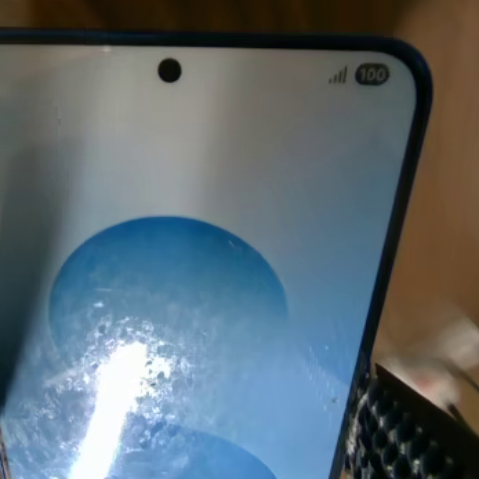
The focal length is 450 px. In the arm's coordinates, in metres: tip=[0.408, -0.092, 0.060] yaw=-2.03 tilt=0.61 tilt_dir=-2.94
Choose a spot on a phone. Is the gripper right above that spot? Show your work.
Phone: pixel (174, 169)
Spot straight below the gripper: (171, 389)
Offset right in the image ≈ 0.008 m
Offset up in the image ≈ 0.047 m
Image right, in the arm's axes = (cos(yaw), sin(yaw)) = (cos(-2.03), sin(-2.03)) = (-0.443, -0.896)
Image up, in the arm's axes = (-sin(yaw), cos(yaw)) = (0.896, -0.443)
Move = offset right * image right + offset up * image up = 0.008 * (-0.443, -0.896) + 0.047 * (0.896, -0.443) = (0.039, -0.028) m
Goal = tip + move = (0.408, -0.092) + (0.039, -0.028) = (0.447, -0.120) m
Length of the move = sqrt(0.039^2 + (-0.028)^2) = 0.048 m
Lined up (within 0.02 m)? 0.048 >= 0.02, so no
